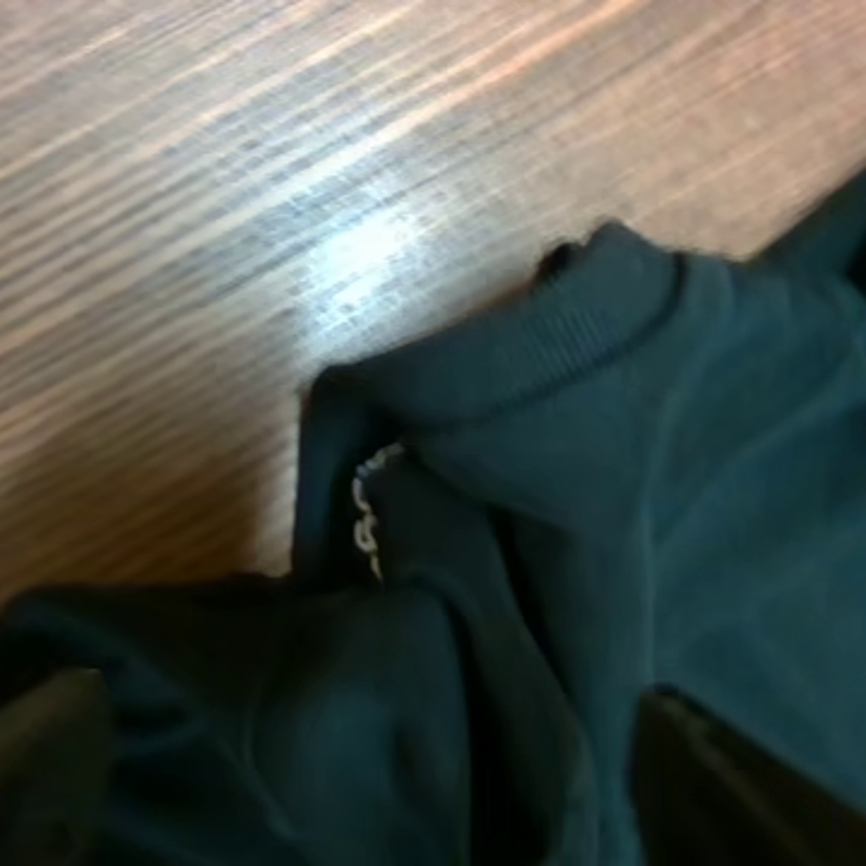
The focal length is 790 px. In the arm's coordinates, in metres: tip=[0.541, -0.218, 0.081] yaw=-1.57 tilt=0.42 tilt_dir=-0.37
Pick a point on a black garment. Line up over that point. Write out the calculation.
Black garment: at (758, 489)
Going straight down, the gripper lands at: (312, 572)
Offset right in the picture ≈ 0.102 m
Offset up in the picture ≈ 0.017 m
Picture right, in the arm's axes = (cos(yaw), sin(yaw)) = (cos(-1.57), sin(-1.57)) = (0.001, -1.000)
Picture up, in the arm's axes = (-sin(yaw), cos(yaw)) = (1.000, 0.001)
Move = offset right × picture right + offset up × picture up = 0.102 × (0.001, -1.000) + 0.017 × (1.000, 0.001) = (0.017, -0.102) m
New position = tip + move = (0.541, -0.218) + (0.017, -0.102) = (0.558, -0.320) m
Distance to move = √(0.017² + (-0.102)²) = 0.103 m
Lined up already (within 0.02 m)? 0.103 ≥ 0.02, so no
